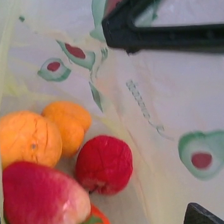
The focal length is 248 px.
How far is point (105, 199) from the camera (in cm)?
30.0
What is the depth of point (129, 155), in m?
0.27
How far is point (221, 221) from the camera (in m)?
0.08
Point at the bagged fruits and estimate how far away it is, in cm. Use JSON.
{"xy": [30, 139], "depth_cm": 21.2}
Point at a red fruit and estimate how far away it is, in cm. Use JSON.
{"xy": [103, 164], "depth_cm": 25.2}
